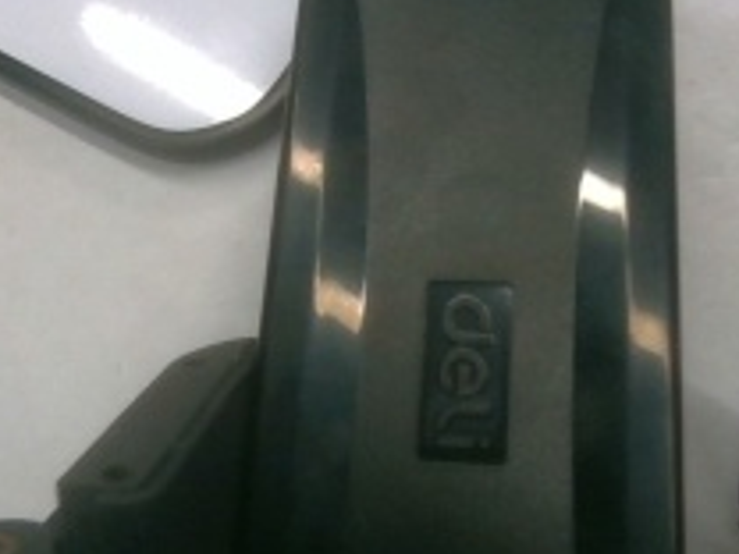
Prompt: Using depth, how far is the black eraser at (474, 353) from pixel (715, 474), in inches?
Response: 2 inches or so.

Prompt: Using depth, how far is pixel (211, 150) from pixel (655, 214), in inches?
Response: 3 inches or so.

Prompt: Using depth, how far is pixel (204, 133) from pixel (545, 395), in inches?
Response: 3 inches or so.

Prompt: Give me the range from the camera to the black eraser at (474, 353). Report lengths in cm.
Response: Roughly 9 centimeters.

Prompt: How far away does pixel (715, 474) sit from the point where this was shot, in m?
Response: Roughly 0.11 meters from the viewpoint.

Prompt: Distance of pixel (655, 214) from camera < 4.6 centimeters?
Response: No.

